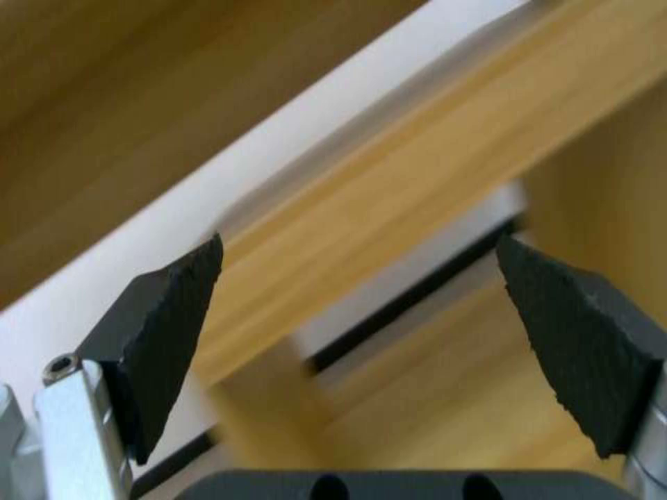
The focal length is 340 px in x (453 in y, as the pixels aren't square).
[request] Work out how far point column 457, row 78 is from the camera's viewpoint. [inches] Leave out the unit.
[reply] 12.5
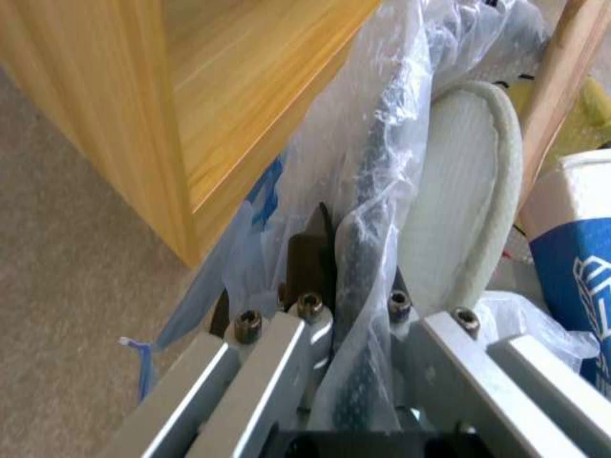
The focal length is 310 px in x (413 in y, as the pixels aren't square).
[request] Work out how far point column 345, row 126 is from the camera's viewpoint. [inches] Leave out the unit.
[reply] 5.2
